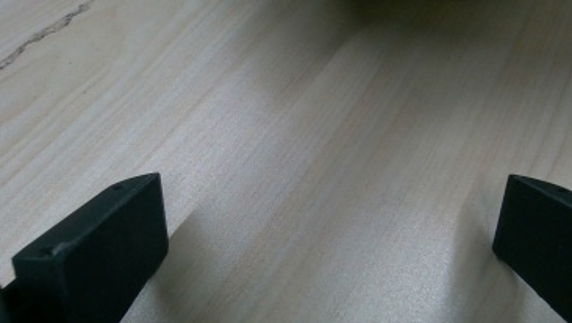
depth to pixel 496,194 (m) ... 0.102
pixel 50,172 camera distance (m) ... 0.111
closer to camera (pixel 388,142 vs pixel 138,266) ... pixel 138,266
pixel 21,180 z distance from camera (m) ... 0.110
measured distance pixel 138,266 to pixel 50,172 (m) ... 0.061
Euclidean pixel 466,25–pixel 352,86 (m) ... 0.059
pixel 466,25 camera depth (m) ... 0.135
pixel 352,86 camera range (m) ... 0.122
